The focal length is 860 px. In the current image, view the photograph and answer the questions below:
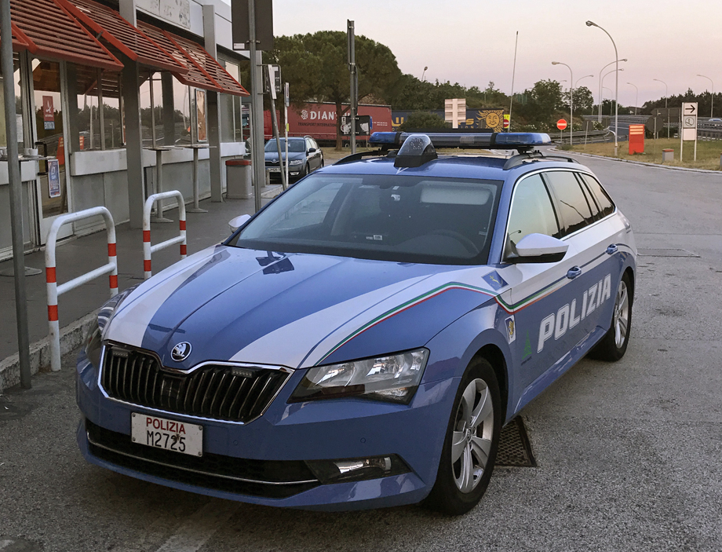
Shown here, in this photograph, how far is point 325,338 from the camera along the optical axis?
341cm

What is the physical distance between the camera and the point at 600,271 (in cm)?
579

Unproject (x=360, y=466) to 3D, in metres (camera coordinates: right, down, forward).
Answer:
(0.00, 0.75, 3.37)

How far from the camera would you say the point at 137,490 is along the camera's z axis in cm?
400

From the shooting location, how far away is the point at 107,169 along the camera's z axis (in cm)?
1344

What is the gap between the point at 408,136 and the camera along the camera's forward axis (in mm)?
5584

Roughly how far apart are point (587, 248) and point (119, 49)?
8515 millimetres

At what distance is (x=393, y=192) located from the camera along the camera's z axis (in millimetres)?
4956

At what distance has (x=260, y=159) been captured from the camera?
11219 mm

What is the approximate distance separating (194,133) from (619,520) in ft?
54.5

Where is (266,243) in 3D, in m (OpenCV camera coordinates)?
(-0.53, -0.18, 4.81)

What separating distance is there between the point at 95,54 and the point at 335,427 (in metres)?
8.75

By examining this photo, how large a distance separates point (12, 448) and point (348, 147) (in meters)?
55.2

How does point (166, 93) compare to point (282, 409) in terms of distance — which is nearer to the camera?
point (282, 409)

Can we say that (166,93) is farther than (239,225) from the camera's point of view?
Yes

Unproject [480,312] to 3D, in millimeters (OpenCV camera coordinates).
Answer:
(539, 166, 3878)

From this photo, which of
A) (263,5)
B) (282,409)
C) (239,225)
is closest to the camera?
(282,409)

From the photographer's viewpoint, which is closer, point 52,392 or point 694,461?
point 694,461

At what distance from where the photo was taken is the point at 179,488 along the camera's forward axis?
345 centimetres

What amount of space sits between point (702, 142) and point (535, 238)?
2927 inches

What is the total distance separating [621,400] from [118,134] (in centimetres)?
1096

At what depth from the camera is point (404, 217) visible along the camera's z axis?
4.75 metres

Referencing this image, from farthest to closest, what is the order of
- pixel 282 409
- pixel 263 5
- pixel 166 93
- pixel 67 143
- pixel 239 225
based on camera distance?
pixel 166 93, pixel 67 143, pixel 263 5, pixel 239 225, pixel 282 409
